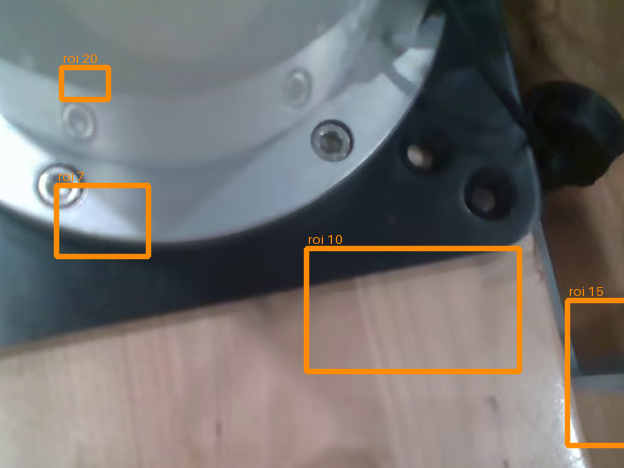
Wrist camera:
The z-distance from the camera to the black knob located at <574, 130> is 18.9 cm.
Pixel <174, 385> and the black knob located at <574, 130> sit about 10.3 cm from each other.
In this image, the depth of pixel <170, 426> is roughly 17.7 cm.
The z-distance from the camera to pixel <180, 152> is 12.6 cm.
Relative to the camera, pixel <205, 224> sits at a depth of 16.3 cm.
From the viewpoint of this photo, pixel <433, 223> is 18.8 cm away.
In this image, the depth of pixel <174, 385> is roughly 17.9 cm.
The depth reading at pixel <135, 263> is 16.2 cm.
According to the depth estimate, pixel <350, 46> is 11.4 cm from the camera.
